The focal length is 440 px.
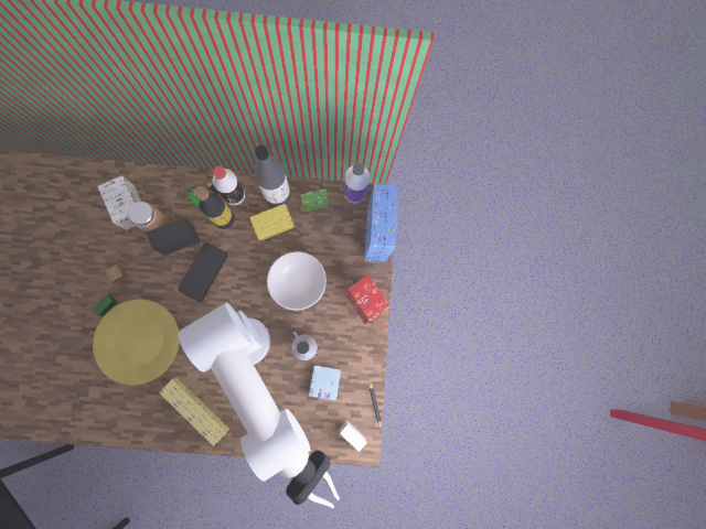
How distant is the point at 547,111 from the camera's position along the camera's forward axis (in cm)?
220.2

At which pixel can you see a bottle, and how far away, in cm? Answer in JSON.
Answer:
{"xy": [356, 183], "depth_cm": 116.7}

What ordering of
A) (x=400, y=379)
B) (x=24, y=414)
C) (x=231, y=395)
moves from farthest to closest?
(x=400, y=379), (x=24, y=414), (x=231, y=395)

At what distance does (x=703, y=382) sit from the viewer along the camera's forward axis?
6.549 ft

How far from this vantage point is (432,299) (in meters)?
2.01

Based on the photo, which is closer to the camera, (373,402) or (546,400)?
(373,402)

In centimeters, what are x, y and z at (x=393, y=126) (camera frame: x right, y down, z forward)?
(12.3, -42.2, 135.4)

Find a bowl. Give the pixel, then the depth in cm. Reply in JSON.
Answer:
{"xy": [297, 281], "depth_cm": 125.3}

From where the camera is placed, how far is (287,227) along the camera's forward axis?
4.107ft

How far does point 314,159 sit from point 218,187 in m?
0.56

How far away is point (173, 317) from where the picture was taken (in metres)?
1.23

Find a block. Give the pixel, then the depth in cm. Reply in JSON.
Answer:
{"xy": [104, 305], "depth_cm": 119.4}

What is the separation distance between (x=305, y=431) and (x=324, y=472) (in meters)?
0.20

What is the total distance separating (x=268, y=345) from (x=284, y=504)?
100.4 centimetres

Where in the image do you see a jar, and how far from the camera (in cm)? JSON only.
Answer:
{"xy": [146, 216], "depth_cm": 113.9}

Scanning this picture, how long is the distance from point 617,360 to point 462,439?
78.8 centimetres

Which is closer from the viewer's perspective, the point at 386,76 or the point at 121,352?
the point at 386,76

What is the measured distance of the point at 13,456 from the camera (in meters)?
1.82

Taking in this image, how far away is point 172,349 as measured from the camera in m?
1.20

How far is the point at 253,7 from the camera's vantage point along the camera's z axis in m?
2.23

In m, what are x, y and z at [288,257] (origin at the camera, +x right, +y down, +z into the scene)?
(-0.178, -0.020, 1.228)
